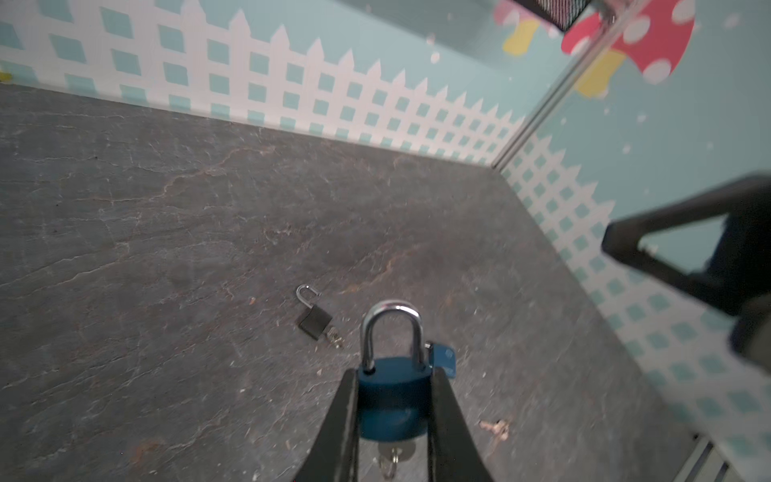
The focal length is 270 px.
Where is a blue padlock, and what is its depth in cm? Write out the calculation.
Position in the image: (394, 382)
Opposite edges: (359, 370), (431, 371)
Size in pixels = √((431 - 359)² + (371 - 370)²) = 72 px
Actual size ≈ 2.5 cm
Distance from the camera = focal length · actual size / size in pixels = 270 · 2.5 / 72 = 9.4 cm
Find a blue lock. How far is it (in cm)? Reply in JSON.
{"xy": [440, 352], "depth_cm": 37.0}
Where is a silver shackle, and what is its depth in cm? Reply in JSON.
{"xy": [402, 308], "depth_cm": 9.3}
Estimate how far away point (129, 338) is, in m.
0.257
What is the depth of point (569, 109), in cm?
72.3
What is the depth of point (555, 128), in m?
0.755
